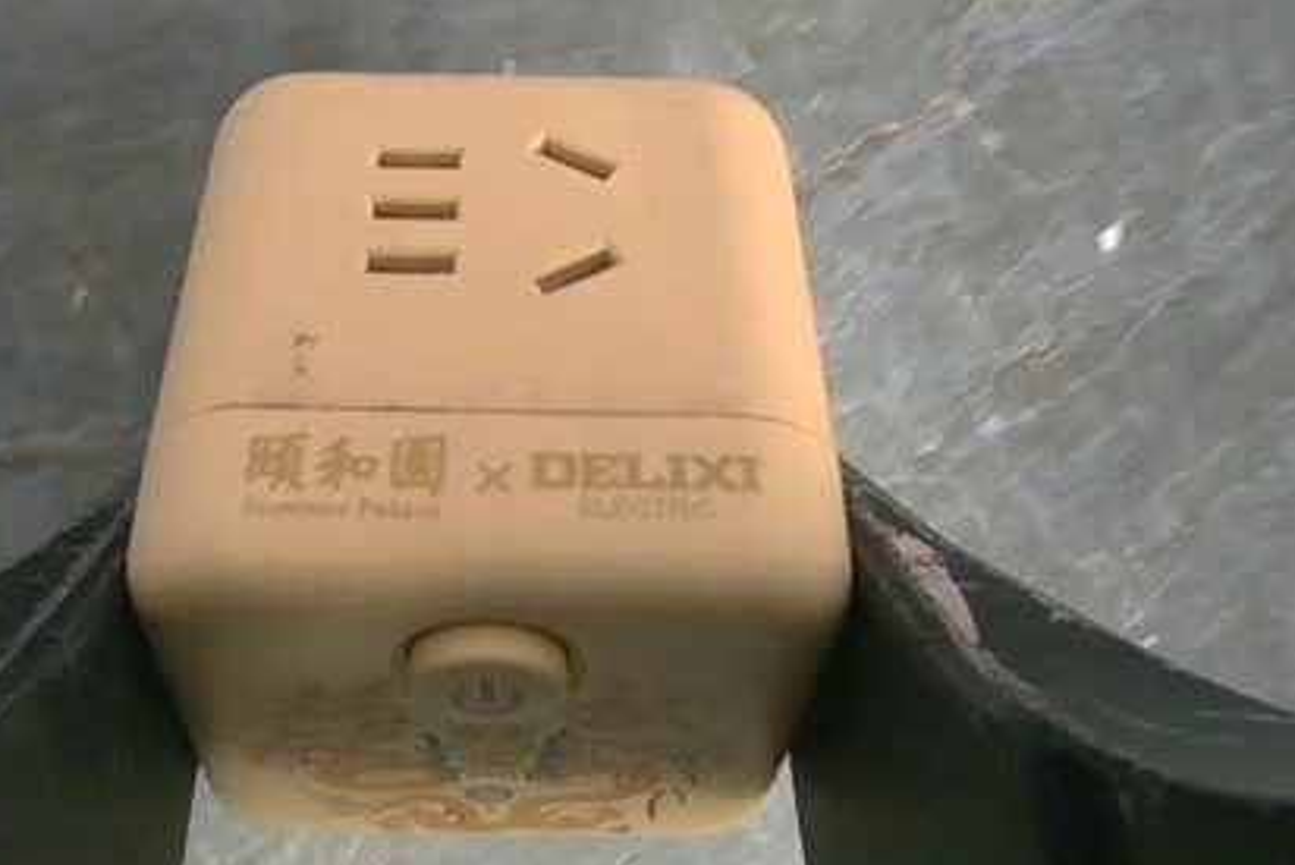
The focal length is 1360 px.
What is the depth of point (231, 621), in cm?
10.4
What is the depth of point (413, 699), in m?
0.112
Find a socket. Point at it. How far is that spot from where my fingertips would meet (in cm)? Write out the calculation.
Where the fingertips would meet: at (494, 470), depth ~ 14.9 cm
Socket: at (495, 555), depth ~ 10.2 cm
Ahead = object depth - fingertip depth = 10.2 - 14.9 = -4.7 cm
Right of the fingertips ~ 0.1 cm
Down from the fingertips ~ 0.0 cm
Total distance = sqrt(ahead**2 + right**2 + down**2) = sqrt((-4.7)**2 + 0.1**2 + 0.0**2) = 4.7 cm
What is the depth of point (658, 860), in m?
0.201
